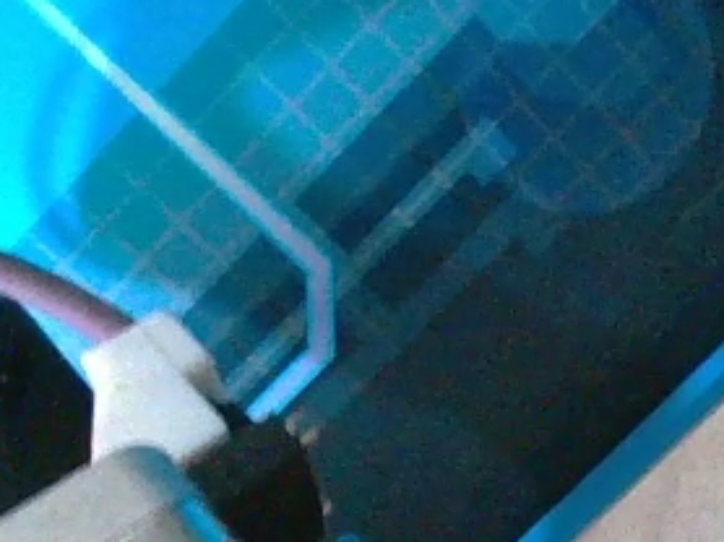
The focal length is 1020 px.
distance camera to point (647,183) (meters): 0.72
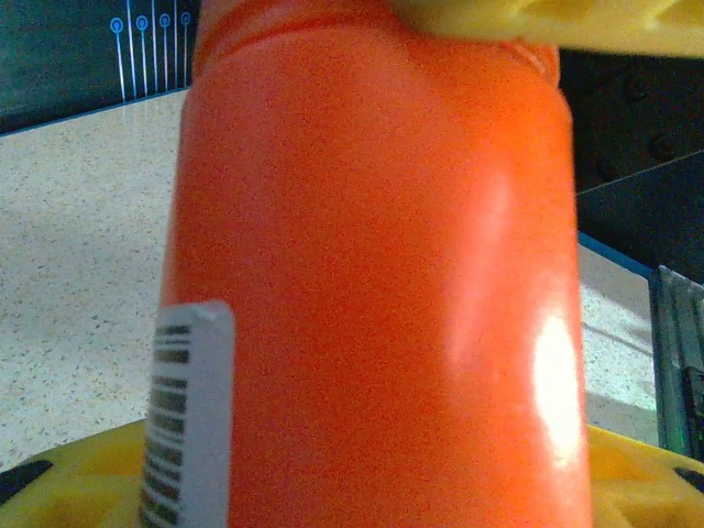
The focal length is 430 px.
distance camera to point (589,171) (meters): 0.12
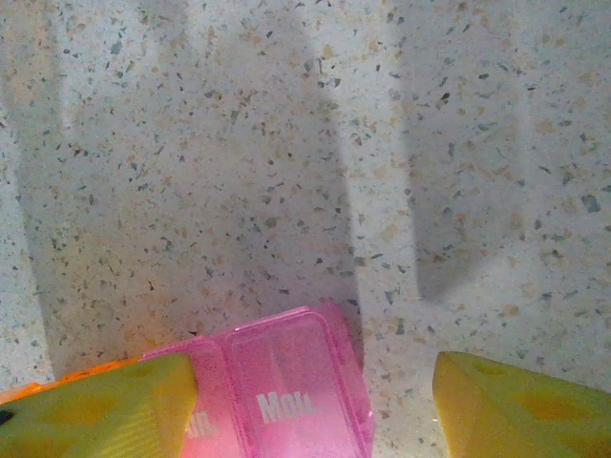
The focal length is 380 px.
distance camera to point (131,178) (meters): 0.13
